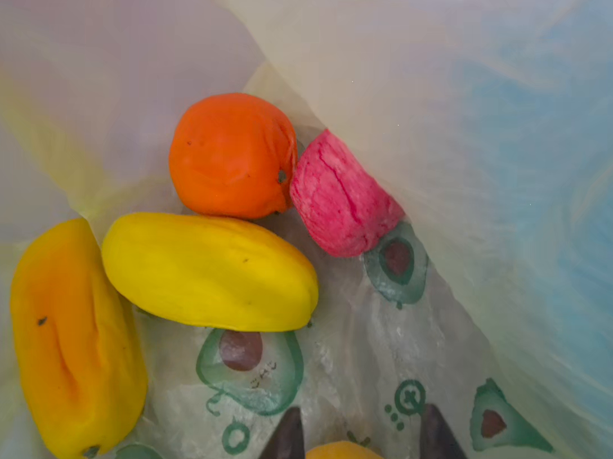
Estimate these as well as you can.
> After mirroring the image left-to-right, would the orange-yellow fruit at (75, 334) sit to the right or left of the orange fruit at (233, 154)?
right
> For a person standing opposite the camera and facing it, which side of the orange fruit at (233, 154) is the orange-yellow fruit at (75, 334) on from their point of view, right or left?
right
> Measuring in pixels up from the bottom edge of the photo, is the orange-yellow fruit at (75, 334) at a lesser height than the orange fruit at (233, 154)?
yes
